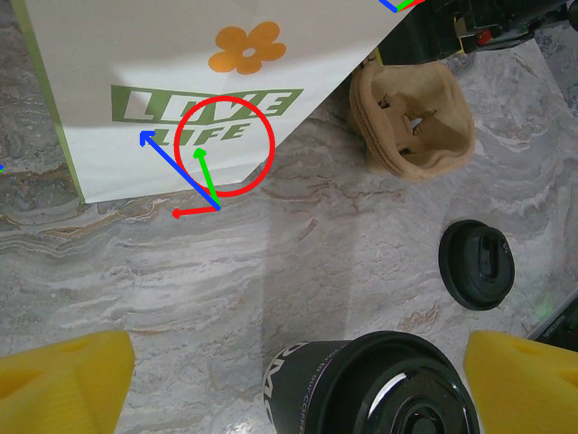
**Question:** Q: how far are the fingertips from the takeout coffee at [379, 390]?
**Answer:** 71 mm.

